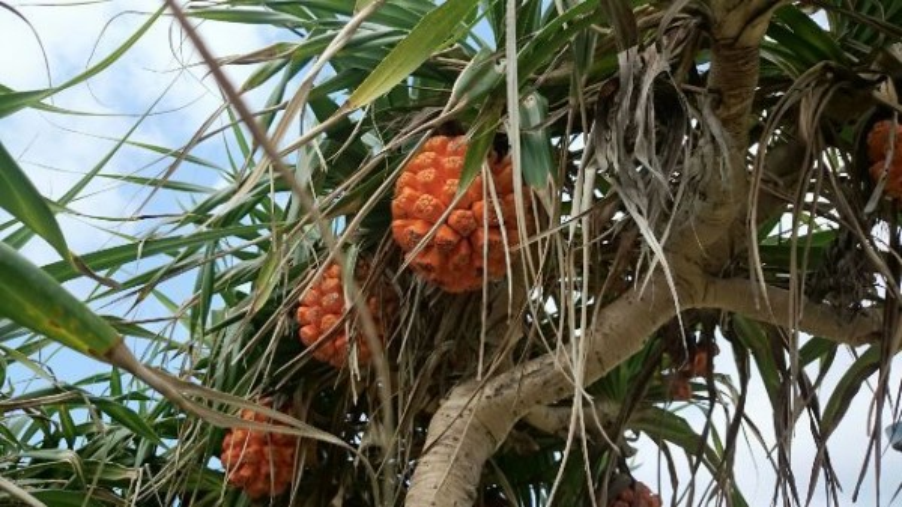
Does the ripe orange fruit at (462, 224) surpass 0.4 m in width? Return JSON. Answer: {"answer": false}
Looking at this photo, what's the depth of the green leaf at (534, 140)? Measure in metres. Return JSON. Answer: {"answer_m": 2.16}
